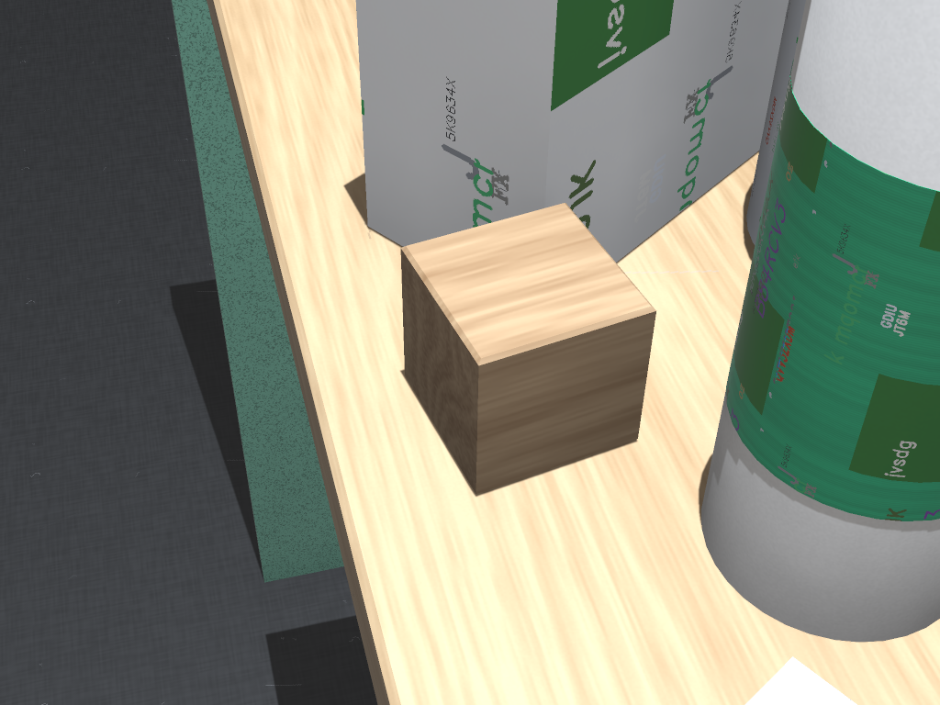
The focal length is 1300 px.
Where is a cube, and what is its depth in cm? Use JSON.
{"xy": [524, 344], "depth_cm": 27.8}
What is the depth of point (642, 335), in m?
0.291
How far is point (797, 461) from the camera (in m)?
0.249
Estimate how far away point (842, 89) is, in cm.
20.2
